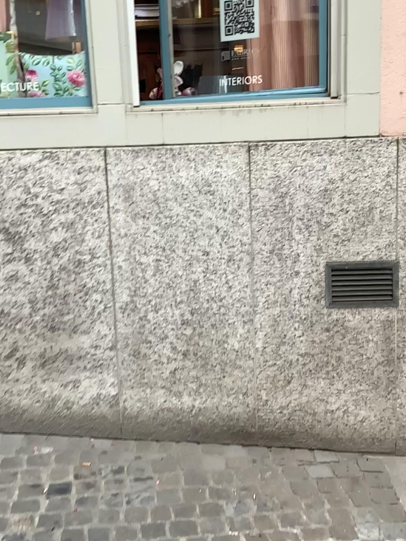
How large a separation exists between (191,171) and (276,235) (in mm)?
463

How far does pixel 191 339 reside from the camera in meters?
2.94

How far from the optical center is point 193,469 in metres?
2.77

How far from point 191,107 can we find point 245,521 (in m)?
1.67

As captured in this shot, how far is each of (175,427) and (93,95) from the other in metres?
1.56

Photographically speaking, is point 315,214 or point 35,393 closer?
point 315,214

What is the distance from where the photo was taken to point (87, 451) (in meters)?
2.89

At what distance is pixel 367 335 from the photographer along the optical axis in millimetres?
2878

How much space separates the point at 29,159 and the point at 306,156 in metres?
1.20

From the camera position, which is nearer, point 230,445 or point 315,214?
point 315,214

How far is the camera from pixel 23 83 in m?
3.04

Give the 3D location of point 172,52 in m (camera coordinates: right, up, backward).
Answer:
(-0.16, 1.11, -3.28)

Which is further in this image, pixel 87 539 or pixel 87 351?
pixel 87 351

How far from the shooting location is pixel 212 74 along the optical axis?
3.43 m

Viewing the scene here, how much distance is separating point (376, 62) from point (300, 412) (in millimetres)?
1569

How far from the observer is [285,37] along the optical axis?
3106mm

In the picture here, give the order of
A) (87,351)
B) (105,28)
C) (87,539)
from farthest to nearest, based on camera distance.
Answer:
1. (87,351)
2. (105,28)
3. (87,539)

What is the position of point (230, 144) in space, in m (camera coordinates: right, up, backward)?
(0.12, 0.54, -2.77)

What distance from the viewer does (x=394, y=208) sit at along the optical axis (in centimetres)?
276

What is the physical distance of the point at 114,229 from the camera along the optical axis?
2.86 metres

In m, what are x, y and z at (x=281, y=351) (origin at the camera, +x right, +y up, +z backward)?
(0.36, -0.36, -2.93)

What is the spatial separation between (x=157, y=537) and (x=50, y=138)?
1670mm

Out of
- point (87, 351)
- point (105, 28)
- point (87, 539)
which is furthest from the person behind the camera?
point (87, 351)
